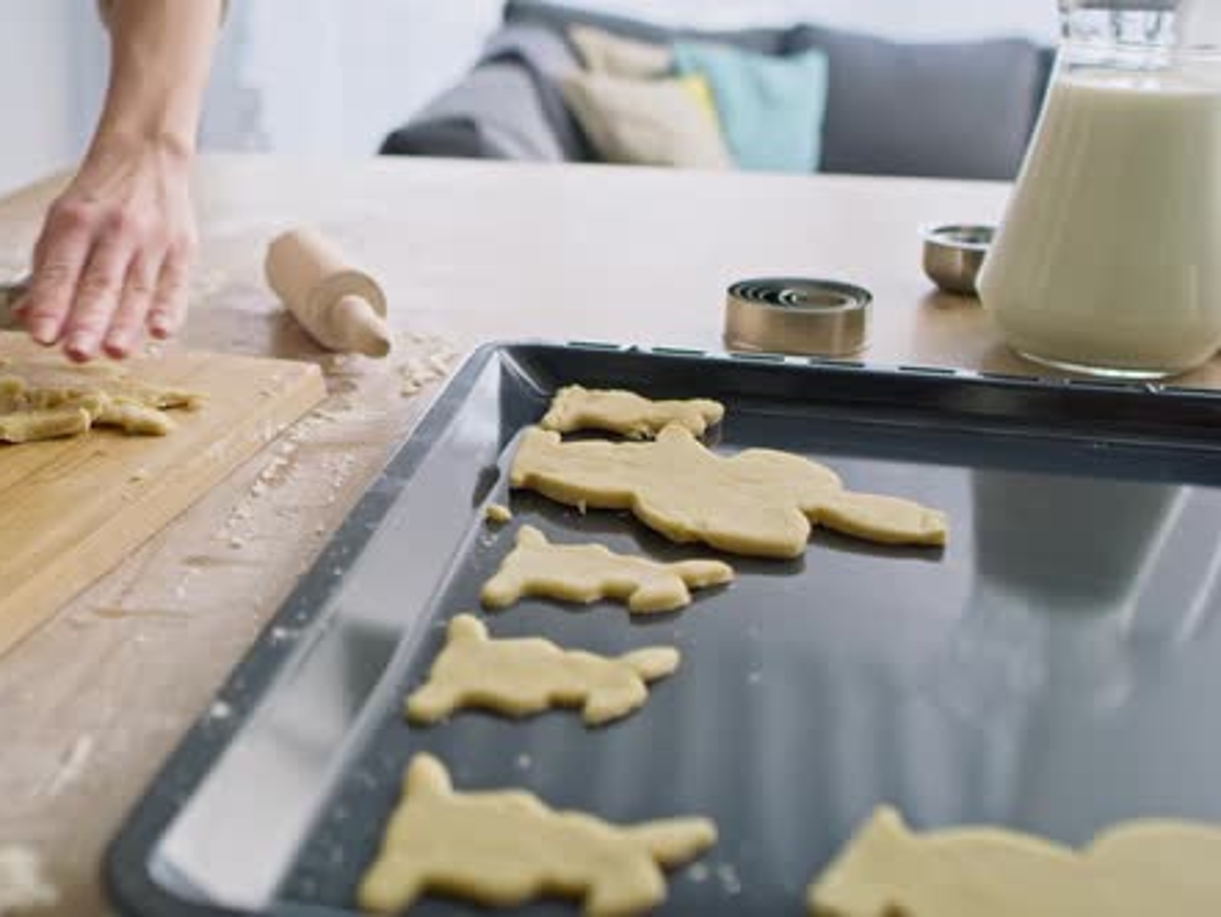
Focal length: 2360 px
Input: How much length does the round cookie cutter at (796, 316) have?
Output: 0.08 meters
